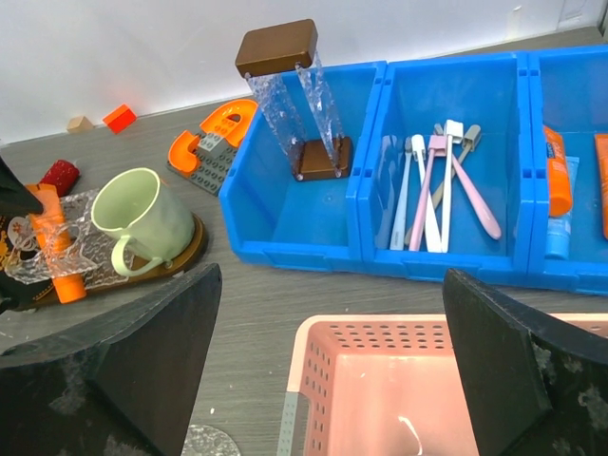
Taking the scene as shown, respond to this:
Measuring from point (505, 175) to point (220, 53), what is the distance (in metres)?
0.492

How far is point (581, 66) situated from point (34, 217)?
0.637 metres

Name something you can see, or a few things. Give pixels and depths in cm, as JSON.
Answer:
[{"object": "pink basket", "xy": [388, 389], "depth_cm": 38.2}]

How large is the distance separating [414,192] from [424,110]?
0.106 metres

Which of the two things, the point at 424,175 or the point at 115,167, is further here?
the point at 115,167

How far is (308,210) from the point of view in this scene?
0.535 m

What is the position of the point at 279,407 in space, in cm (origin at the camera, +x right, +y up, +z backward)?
(-2.3, -17.8, -41.0)

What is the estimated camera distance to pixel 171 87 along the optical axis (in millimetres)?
756

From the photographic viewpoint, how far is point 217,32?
665 millimetres

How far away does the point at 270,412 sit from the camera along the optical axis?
410mm

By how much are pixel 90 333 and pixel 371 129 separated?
381mm

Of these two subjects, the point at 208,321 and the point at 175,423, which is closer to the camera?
the point at 175,423

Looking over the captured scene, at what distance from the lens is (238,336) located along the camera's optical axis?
0.469 m

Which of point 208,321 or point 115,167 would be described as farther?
point 115,167

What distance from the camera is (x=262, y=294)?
1.605ft

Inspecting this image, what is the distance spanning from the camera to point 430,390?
369mm

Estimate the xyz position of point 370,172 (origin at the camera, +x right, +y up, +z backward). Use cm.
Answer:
(6.6, 5.4, -39.7)

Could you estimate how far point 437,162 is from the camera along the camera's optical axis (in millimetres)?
501
